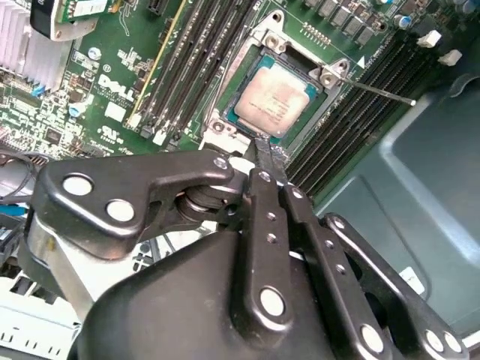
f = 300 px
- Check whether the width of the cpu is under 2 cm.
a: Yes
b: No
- b
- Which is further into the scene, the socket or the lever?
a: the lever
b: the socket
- b
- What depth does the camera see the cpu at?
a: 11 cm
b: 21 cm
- b
